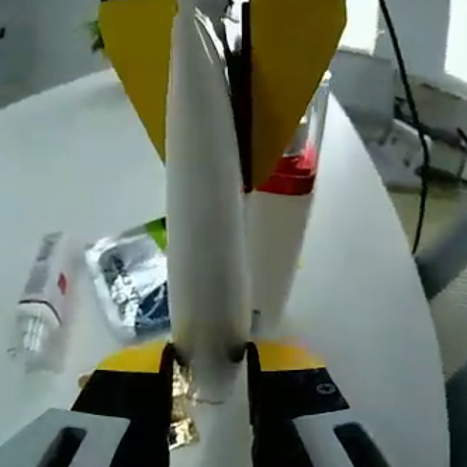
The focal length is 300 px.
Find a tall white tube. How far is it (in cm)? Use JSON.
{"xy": [206, 220], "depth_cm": 6.7}
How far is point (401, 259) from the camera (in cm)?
24.3
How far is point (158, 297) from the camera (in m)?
0.22
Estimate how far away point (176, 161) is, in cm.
6.3
